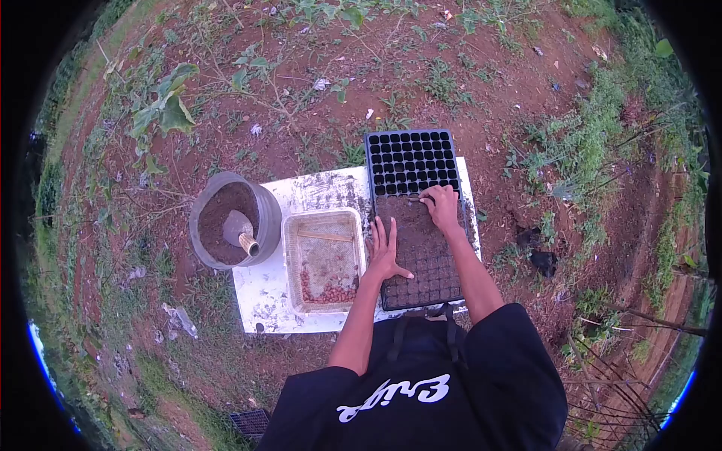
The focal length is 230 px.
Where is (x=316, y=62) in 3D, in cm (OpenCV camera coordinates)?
(-43.6, -133.5, 148.6)

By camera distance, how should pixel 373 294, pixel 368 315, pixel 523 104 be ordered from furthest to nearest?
pixel 523 104 > pixel 373 294 > pixel 368 315

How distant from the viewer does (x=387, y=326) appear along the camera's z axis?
22.63 inches

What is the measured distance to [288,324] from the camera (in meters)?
0.677

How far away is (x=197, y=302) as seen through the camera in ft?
4.714

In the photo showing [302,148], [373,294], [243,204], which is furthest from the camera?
[302,148]

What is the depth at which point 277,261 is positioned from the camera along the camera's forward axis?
2.278 feet

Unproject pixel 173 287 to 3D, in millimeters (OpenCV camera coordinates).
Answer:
(-1762, 544, 1456)

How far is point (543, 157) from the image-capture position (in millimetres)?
1130

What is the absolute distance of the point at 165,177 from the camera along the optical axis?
142.4cm

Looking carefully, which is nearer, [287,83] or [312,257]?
[312,257]

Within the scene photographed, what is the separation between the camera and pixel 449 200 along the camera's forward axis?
0.578 m

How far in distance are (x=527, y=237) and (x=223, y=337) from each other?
235.3 centimetres

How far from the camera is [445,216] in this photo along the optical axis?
0.560 metres

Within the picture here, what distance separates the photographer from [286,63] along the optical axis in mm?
1467

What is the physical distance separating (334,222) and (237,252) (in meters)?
0.299

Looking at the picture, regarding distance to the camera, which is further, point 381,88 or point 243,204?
point 381,88

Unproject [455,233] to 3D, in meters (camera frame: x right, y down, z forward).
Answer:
(0.206, 0.014, 0.532)

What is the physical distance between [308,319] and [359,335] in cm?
32.9

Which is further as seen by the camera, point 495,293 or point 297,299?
point 297,299

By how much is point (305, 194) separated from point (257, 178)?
86.3 centimetres

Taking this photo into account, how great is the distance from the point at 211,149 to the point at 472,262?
6.467 ft

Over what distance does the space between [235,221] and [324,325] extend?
1.350 feet
